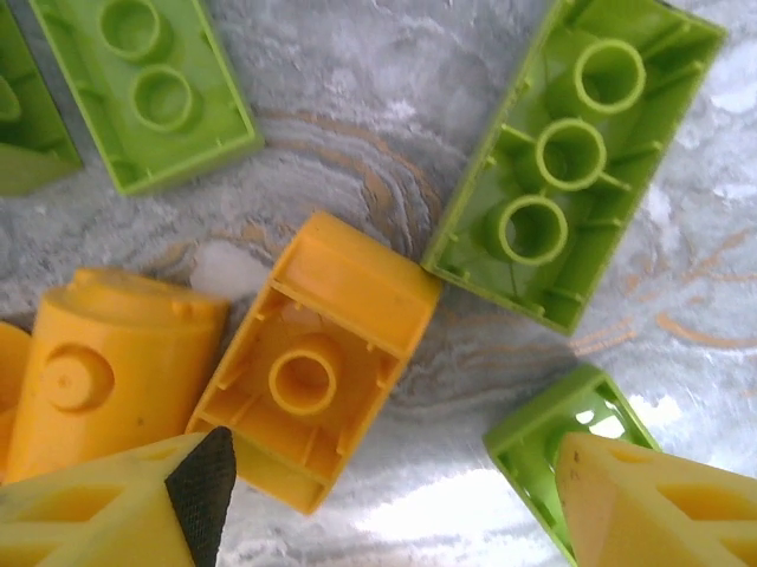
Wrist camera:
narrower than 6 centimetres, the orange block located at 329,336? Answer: Yes
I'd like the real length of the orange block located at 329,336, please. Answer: It's about 5.8 centimetres long.
